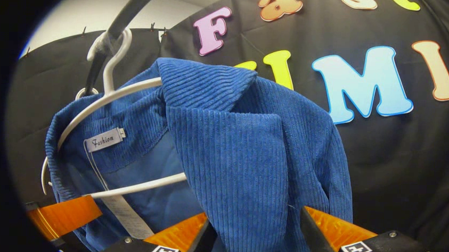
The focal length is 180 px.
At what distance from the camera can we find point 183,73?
0.133 metres

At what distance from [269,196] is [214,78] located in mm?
118

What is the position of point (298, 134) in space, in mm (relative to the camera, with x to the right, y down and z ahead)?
(71, 9, 152)

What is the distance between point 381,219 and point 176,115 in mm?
994

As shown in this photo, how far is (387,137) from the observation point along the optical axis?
45.7 cm

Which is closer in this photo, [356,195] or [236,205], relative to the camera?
[236,205]

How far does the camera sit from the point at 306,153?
14.8 cm

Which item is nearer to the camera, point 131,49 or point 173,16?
point 131,49

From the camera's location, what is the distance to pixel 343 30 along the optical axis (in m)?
0.535

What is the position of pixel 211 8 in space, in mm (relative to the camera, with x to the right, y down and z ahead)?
(-153, -950, 944)

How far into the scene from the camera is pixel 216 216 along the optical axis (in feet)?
0.368

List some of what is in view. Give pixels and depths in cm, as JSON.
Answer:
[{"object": "ribbed corduroy jacket", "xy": [245, 161], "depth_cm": 12.2}]

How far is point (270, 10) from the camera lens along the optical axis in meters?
0.742

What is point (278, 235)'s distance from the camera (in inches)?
4.61

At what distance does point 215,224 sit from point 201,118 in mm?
92

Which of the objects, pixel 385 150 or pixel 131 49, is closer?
pixel 385 150

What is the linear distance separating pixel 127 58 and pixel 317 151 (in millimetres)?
1351

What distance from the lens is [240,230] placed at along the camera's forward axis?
111 mm
